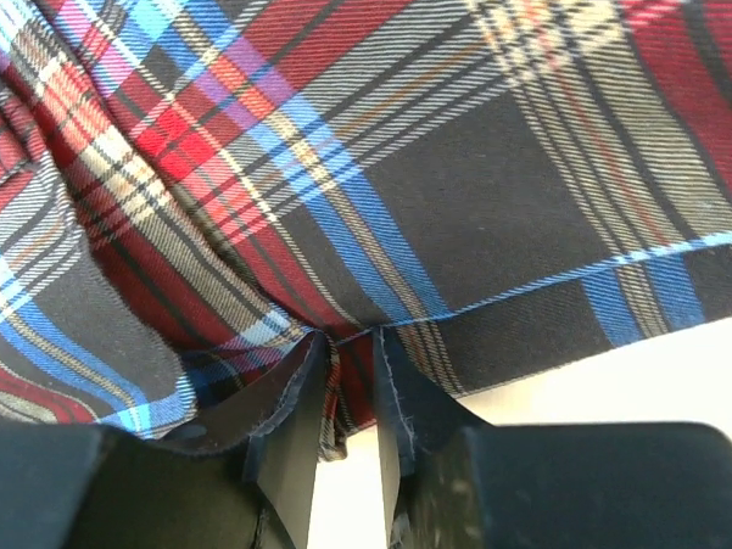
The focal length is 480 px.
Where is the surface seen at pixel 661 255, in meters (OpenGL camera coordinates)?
(0.071, 0.005, -0.115)

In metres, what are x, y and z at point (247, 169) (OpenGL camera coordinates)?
(-0.032, 0.028, -0.130)

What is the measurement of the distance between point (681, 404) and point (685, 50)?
0.09 meters

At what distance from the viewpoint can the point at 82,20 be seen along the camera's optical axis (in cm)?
12.2

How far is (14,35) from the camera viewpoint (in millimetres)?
128

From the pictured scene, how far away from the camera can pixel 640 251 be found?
0.12 m

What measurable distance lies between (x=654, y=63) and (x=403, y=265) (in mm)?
70

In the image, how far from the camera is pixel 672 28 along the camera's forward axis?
0.09m

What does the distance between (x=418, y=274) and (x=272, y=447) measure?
0.06 meters

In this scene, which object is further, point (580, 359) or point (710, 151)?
point (580, 359)

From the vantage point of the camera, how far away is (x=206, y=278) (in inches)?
5.86

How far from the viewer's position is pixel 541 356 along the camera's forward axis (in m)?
0.13

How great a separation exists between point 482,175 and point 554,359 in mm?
56

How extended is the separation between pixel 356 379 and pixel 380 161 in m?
0.07

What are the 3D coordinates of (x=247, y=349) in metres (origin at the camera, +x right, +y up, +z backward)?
(-0.039, -0.025, -0.158)

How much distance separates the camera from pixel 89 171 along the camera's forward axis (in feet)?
0.46

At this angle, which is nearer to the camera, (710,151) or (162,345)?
(710,151)

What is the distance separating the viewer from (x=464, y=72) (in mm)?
106

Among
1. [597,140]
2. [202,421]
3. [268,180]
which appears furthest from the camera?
[268,180]

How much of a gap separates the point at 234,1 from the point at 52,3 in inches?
2.06

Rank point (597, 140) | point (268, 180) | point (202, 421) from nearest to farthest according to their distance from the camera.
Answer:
point (202, 421), point (597, 140), point (268, 180)

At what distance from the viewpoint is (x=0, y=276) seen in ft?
0.51

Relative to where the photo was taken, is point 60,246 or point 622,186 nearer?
point 622,186
